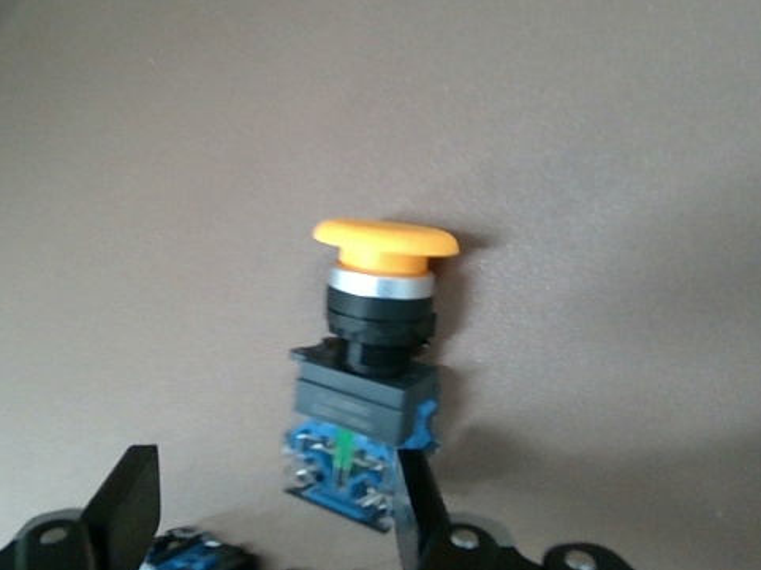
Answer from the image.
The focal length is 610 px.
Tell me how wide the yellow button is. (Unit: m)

About 0.015 meters

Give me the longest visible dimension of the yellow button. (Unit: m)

About 0.037 meters

